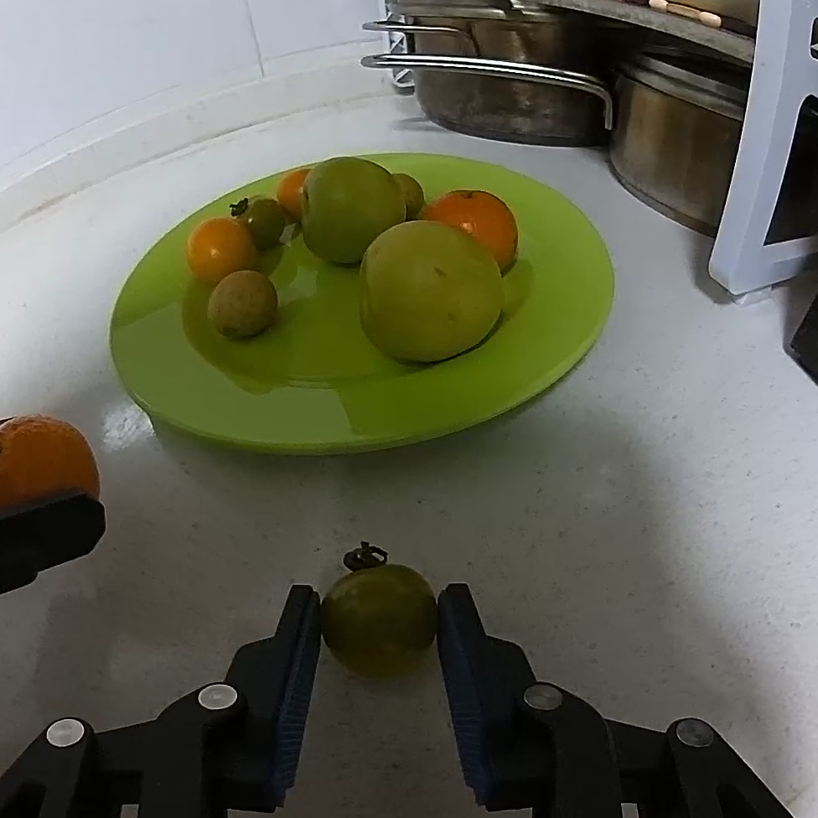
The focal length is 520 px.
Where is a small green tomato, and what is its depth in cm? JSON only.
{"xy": [380, 619], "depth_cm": 11.3}
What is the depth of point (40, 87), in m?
0.307
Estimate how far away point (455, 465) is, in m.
0.164
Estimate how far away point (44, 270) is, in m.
0.298
